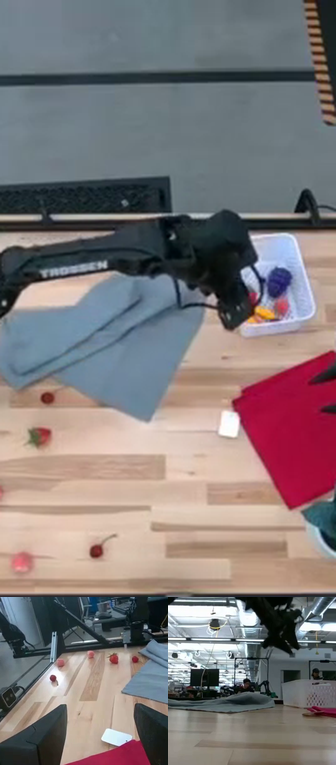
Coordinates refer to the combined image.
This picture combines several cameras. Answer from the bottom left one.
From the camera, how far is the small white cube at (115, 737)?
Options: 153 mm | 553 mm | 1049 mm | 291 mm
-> 291 mm
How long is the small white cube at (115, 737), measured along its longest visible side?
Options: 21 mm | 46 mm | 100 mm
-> 46 mm
